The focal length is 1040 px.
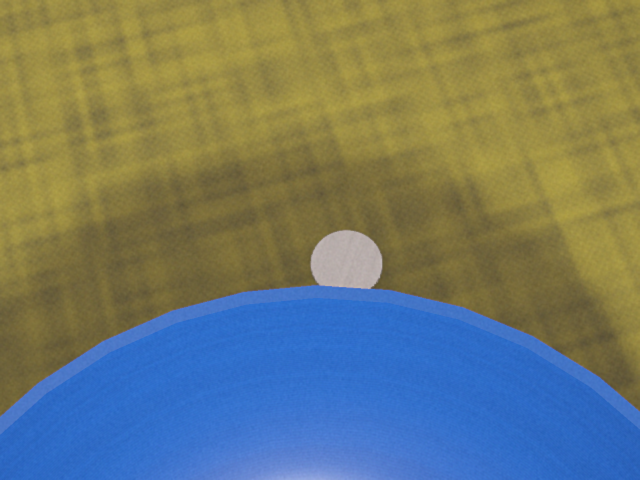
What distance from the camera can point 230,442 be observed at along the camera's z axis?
0.256 metres

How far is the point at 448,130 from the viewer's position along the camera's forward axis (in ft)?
1.045

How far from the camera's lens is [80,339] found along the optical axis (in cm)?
29.2

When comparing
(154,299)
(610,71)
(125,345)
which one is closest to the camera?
(125,345)

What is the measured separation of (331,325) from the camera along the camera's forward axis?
0.782 feet

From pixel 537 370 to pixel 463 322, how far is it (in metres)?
0.019

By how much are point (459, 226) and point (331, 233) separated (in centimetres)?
3.8

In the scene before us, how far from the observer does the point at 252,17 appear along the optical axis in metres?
0.336

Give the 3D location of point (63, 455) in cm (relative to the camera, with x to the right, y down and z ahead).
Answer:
(-5.8, 4.9, 23.6)

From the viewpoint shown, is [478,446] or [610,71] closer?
[478,446]

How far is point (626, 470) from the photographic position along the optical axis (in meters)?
0.228

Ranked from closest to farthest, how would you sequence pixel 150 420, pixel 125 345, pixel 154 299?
pixel 125 345 < pixel 150 420 < pixel 154 299

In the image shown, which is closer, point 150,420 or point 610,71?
point 150,420

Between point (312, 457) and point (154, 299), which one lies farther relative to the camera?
point (154, 299)

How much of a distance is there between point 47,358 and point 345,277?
0.086 meters

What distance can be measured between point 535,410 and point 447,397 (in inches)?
0.85

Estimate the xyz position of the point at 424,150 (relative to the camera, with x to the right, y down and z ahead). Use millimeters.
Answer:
(32, -27, 316)

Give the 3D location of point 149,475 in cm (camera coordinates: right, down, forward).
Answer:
(-4.1, 5.7, 25.2)

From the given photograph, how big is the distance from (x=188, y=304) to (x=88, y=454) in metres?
0.065

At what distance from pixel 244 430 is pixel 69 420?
0.146 ft

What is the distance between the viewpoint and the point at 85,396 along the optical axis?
0.230 m

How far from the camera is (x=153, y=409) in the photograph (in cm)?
24.5

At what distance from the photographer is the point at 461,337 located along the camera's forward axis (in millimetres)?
232
